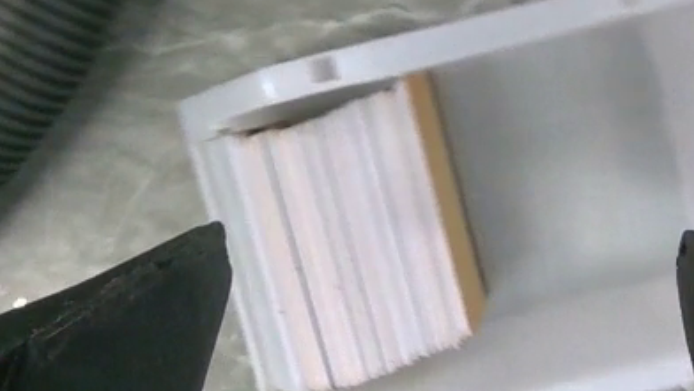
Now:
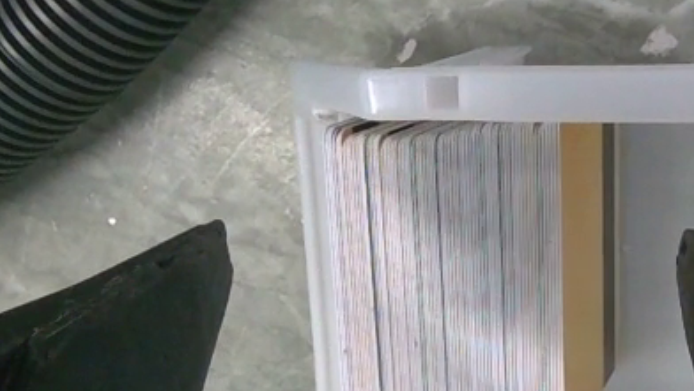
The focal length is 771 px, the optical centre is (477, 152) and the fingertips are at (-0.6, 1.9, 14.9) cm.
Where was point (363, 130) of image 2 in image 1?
[257, 132]
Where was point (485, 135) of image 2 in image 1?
[354, 109]
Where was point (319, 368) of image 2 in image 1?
[254, 355]
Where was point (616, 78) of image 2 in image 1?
[442, 30]
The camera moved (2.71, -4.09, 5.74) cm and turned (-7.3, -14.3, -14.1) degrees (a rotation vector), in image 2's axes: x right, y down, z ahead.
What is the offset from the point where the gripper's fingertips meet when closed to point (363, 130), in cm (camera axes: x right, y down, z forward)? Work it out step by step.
Same point in image 1: (257, 132)
Lens distortion: small
With the camera's turn undone = (257, 132) rotated by (7.3, 14.3, 14.1) degrees = (475, 7)
Shift in y = 7 - 130 = -123 px
Pixels from centre = 7 - 152 = -145 px
Depth = (focal length * move down - pixels from centre * move ahead) / shift = (771 * (-4.09) - (-145) * 5.74) / (-123) = (-3153.39 - (-832.3)) / (-123) = -2321.09 / (-123) = 18.9 cm
Right of the camera = (x - centre x) * depth / focal length = (363 - 477) * 18.9 / 771 = -2.8 cm
Down from the camera = (y - centre y) * depth / focal length = (130 - 152) * 18.9 / 771 = -0.5 cm
Offset = (right, down, depth) - fingertips = (-2.8, -0.5, 18.9) - (-0.6, 1.9, 14.9) = (-2.2, -2.4, 4.0) cm
Would closing now pinch that exact spot? no
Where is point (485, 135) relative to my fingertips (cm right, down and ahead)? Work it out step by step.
Same point in image 1: (354, 109)
Lens distortion: small
With the camera's turn undone = (354, 109) rotated by (7.3, 14.3, 14.1) degrees = (572, 5)
Shift in y = 5 - 135 = -130 px
Pixels from centre = 5 - 152 = -147 px
Depth = (focal length * move down - pixels from centre * move ahead) / shift = (771 * (-4.09) - (-147) * 5.74) / (-130) = (-3153.39 - (-843.78)) / (-130) = -2309.61 / (-130) = 17.8 cm
Right of the camera = (x - centre x) * depth / focal length = (485 - 477) * 17.8 / 771 = 0.2 cm
Down from the camera = (y - centre y) * depth / focal length = (135 - 152) * 17.8 / 771 = -0.4 cm
Offset = (right, down, depth) - fingertips = (0.2, -0.4, 17.8) - (-0.6, 1.9, 14.9) = (0.8, -2.3, 2.9) cm
Would closing now pinch that exact spot? no
